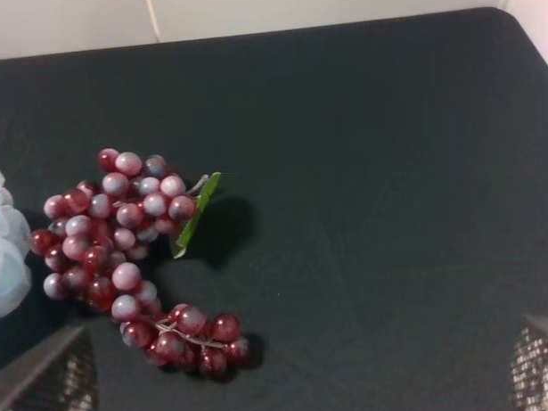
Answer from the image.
- Now determine: the spot at (480, 98) or the spot at (340, 247), which is farther from the camera?
A. the spot at (340, 247)
B. the spot at (480, 98)
- B
- Now determine: the spot at (266, 404) or the spot at (502, 214), which is farther from the camera?
A. the spot at (266, 404)
B. the spot at (502, 214)
- B
- Now determine: the spot at (6, 349) or the spot at (182, 47), which is farther from the camera?
A. the spot at (6, 349)
B. the spot at (182, 47)
- B
- Is it more than 300 millimeters from the camera to the spot at (219, 242)?
A. Yes
B. No
- A
- dist the spot at (480, 98) to the spot at (182, 47)?
A. 342 millimeters
B. 1478 millimeters
C. 711 millimeters
D. 164 millimeters
- A
- I'd like to know the distance between the spot at (502, 214) and the spot at (6, 349).
A. 94 millimeters
B. 851 millimeters
C. 409 millimeters
D. 197 millimeters
- C
